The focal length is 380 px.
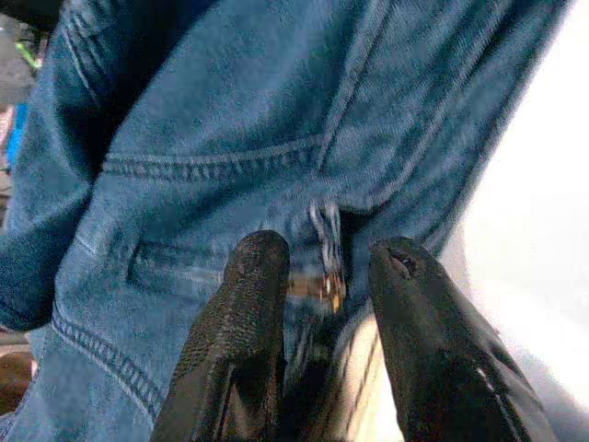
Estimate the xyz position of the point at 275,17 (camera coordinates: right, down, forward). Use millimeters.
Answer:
(-8, -72, 130)

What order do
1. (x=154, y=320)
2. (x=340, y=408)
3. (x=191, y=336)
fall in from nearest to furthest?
1. (x=191, y=336)
2. (x=340, y=408)
3. (x=154, y=320)

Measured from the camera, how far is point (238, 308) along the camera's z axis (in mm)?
65

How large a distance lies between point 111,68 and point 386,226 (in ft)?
0.44

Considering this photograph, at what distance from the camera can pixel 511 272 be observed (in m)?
0.10

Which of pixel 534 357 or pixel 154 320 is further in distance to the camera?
pixel 154 320

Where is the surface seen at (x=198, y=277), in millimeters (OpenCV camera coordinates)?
(-39, 22, 144)

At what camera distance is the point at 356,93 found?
119mm

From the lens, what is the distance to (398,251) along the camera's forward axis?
0.281 feet

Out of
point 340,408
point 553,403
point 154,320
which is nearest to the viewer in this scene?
point 553,403

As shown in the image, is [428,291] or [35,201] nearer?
[428,291]

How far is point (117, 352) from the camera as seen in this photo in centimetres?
15.1

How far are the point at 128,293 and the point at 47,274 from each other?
0.06 m

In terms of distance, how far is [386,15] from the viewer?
109 millimetres

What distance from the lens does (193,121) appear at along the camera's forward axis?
14.3cm

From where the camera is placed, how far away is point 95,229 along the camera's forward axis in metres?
0.16

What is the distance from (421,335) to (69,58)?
0.17 meters

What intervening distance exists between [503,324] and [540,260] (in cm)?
1.9

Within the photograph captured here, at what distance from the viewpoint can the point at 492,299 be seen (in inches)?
3.96

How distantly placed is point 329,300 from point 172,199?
0.240ft

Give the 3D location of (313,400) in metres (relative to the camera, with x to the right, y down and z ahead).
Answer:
(0.005, 0.057, 0.117)

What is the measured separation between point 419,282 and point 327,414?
64mm

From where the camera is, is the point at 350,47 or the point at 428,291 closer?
the point at 428,291
